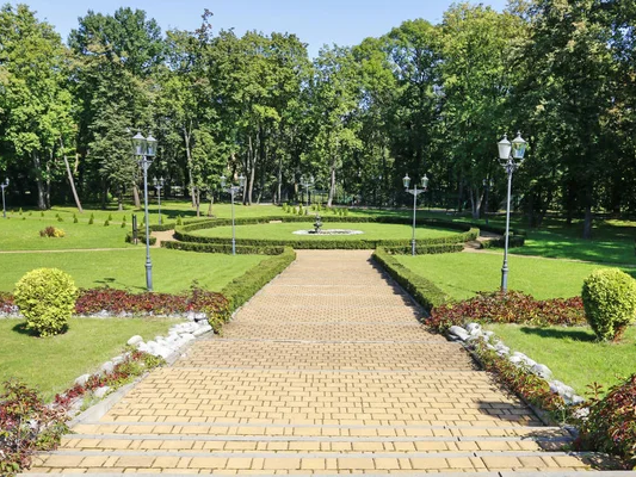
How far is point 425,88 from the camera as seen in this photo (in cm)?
5351

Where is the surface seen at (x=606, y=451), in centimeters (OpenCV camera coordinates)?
(306, 226, 477)

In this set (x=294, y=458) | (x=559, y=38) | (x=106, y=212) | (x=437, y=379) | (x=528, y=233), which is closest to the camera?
(x=294, y=458)

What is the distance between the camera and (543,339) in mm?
9878

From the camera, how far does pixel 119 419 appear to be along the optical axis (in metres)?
6.21

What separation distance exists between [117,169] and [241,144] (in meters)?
16.7

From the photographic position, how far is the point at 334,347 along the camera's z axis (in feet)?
32.1

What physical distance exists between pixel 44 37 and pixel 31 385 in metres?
49.9

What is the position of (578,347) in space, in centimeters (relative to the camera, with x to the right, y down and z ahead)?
(535, 224, 926)

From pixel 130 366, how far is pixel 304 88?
173 feet

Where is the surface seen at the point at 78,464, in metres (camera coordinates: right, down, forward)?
(-2.44, 2.30, 4.64)

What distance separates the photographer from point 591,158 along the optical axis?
31.4m

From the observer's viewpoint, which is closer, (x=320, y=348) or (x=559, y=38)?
(x=320, y=348)

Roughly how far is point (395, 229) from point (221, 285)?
73.5 feet

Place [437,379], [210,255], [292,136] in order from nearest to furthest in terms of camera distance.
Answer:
[437,379] → [210,255] → [292,136]

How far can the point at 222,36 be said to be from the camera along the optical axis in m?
49.2

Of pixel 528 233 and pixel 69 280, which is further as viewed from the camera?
pixel 528 233

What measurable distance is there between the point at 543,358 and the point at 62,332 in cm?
1037

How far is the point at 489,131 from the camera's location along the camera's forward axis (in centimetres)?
3773

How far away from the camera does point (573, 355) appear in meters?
8.72

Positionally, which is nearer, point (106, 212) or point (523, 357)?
point (523, 357)

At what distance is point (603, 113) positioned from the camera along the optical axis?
1167 inches

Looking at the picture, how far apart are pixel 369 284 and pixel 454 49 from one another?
34.1 meters
